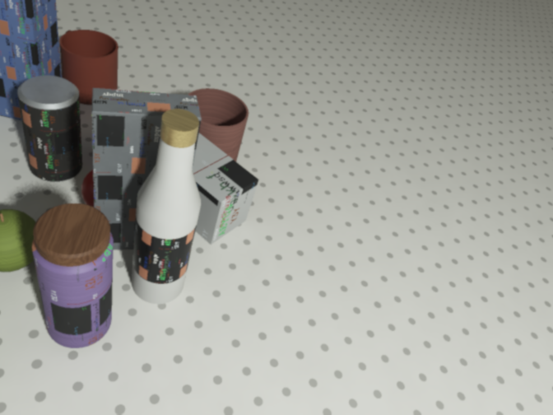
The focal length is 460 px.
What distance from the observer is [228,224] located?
0.590 m

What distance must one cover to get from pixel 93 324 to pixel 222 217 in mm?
197

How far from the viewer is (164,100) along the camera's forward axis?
436 millimetres

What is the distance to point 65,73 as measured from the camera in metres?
0.685

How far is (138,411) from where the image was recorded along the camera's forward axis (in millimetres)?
429

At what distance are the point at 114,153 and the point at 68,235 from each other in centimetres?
10.8

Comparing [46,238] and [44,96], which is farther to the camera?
[44,96]

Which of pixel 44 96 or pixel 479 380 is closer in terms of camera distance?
pixel 44 96

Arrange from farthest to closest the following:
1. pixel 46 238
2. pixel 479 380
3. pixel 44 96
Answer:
pixel 479 380 → pixel 44 96 → pixel 46 238

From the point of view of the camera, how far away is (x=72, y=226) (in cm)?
36.7

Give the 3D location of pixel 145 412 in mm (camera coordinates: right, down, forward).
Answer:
(-124, 192, 430)

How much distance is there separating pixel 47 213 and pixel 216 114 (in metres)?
0.369

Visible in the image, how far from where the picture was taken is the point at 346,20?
120.5 cm

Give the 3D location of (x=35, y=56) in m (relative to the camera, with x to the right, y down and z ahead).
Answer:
(-0.309, -0.194, 0.578)

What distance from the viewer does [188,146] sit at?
37.7 centimetres

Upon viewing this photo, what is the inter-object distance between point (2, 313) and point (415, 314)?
476 millimetres

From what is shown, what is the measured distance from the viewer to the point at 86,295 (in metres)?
0.388
